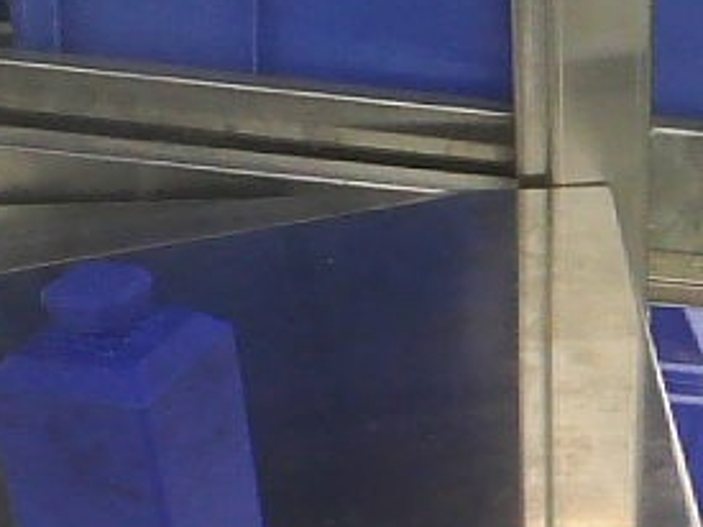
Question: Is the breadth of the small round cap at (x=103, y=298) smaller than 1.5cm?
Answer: nope

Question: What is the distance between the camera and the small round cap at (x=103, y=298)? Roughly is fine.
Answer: about 30cm

